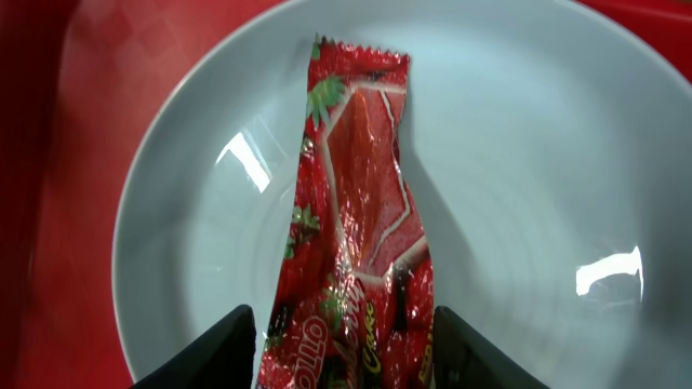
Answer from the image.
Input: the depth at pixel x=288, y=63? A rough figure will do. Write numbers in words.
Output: One hundred seven millimetres
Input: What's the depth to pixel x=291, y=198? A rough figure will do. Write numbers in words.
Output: One hundred twenty-one millimetres
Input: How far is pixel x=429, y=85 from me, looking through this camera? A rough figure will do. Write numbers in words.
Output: One hundred nine millimetres
